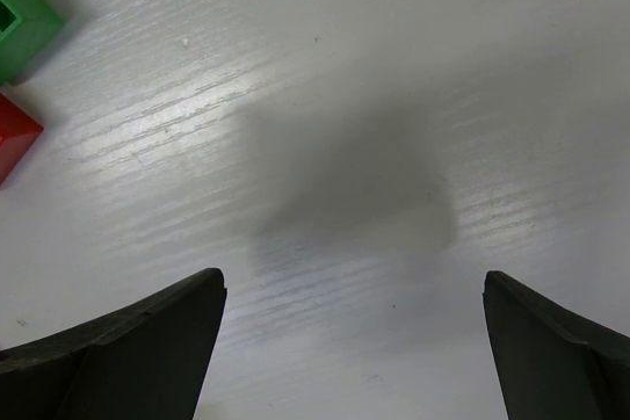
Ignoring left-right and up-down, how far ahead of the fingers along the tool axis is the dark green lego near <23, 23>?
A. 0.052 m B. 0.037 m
B. 0.037 m
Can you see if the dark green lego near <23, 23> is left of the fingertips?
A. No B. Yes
B. Yes
